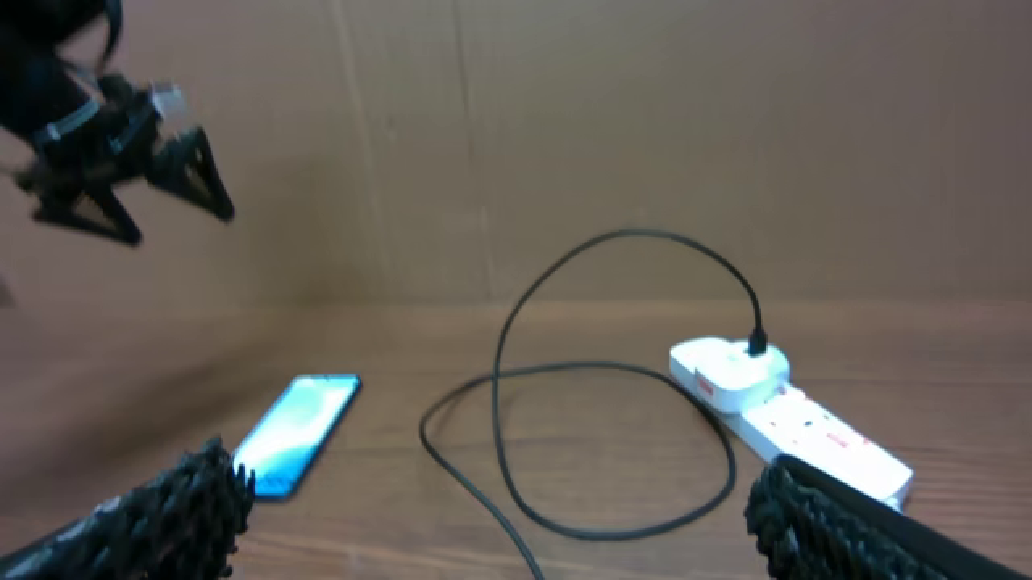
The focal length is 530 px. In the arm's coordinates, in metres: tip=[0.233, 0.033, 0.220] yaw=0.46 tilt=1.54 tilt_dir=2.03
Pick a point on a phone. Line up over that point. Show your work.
Phone: pixel (281, 445)
Going straight down, the gripper lands: below the picture
Gap right in the picture ≈ -0.230 m
Gap up in the picture ≈ 0.282 m
Picture right, in the arm's axes = (cos(yaw), sin(yaw)) = (cos(0.46), sin(0.46)) = (0.896, 0.444)
Picture up, in the arm's axes = (-sin(yaw), cos(yaw)) = (-0.444, 0.896)
Move = gap right × picture right + gap up × picture up = -0.230 × (0.896, 0.444) + 0.282 × (-0.444, 0.896) = (-0.331, 0.151) m
Target = tip + move = (0.233, 0.033) + (-0.331, 0.151) = (-0.098, 0.184) m
Distance to move = √((-0.331)² + 0.151²) = 0.364 m
Lined up before the move (within 0.02 m)? 0.364 ≥ 0.02, so no
